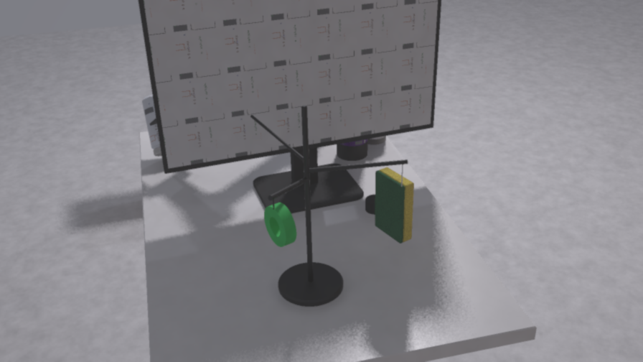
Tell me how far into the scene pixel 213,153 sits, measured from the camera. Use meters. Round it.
1.4 m
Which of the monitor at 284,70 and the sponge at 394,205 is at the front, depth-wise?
The sponge
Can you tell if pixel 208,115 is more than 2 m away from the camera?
No
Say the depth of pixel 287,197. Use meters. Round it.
1.5 m
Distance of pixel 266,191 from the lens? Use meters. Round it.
1.5 m
